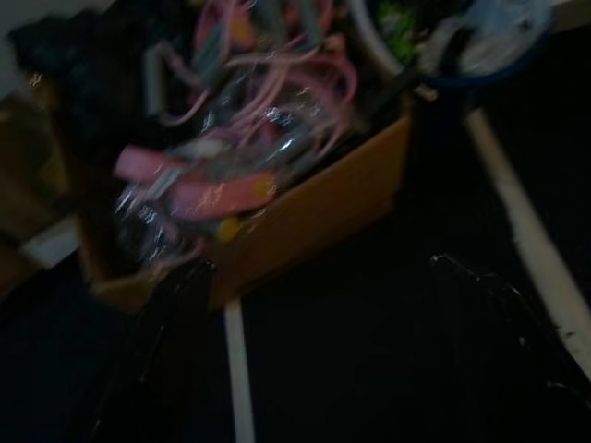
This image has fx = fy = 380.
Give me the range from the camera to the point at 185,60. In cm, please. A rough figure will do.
Approximately 55 cm.
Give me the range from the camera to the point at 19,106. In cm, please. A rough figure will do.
Approximately 77 cm.
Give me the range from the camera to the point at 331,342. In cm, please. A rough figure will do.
Approximately 73 cm.
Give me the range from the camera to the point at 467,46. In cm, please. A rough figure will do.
Approximately 61 cm.
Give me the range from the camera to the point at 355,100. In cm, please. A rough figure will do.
Approximately 56 cm.
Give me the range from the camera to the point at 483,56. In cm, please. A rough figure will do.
Approximately 60 cm.
